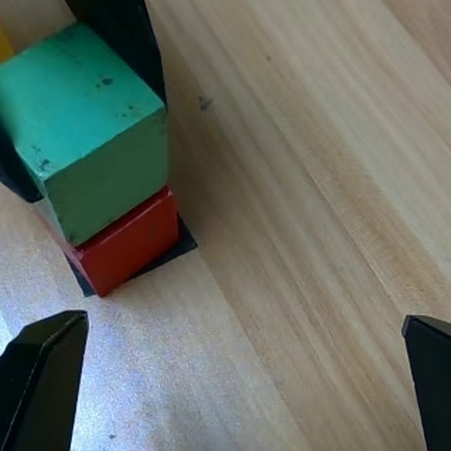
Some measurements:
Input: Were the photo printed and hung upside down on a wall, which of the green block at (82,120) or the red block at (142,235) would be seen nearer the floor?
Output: The green block.
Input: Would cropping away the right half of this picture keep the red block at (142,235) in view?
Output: Yes.
